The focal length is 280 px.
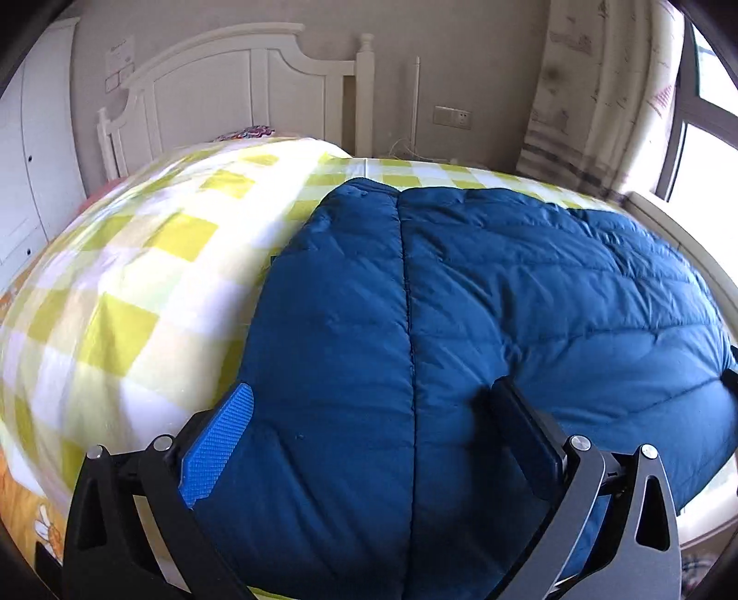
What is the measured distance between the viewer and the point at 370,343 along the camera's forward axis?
11.8 cm

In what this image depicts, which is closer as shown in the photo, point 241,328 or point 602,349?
point 602,349

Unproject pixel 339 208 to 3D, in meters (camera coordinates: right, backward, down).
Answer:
(-0.023, -0.205, -0.073)

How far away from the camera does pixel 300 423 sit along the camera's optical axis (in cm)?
10.3

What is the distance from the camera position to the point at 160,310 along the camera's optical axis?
0.530ft

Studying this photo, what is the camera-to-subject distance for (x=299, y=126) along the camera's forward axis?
1.004 metres

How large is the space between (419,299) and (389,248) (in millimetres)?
44

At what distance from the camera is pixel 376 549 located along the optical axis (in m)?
0.068

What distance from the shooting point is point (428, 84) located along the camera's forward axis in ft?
2.965

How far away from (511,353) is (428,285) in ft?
0.171

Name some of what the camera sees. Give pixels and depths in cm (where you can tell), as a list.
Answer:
- yellow-and-white checked sheet [152, 258]: 17.8 cm
- white headboard [240, 87]: 85.6 cm
- curtain [595, 92]
- bright window [710, 152]
- blue quilted jacket [484, 300]: 13.3 cm

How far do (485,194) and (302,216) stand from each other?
7.61 inches

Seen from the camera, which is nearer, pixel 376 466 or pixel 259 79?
pixel 376 466

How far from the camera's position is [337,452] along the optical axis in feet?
0.323

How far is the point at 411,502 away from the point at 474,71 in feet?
4.516

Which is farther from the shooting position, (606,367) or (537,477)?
(606,367)

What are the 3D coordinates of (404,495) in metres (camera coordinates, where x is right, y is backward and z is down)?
(0.013, -0.089, 0.070)

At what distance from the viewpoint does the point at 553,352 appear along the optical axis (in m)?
0.113
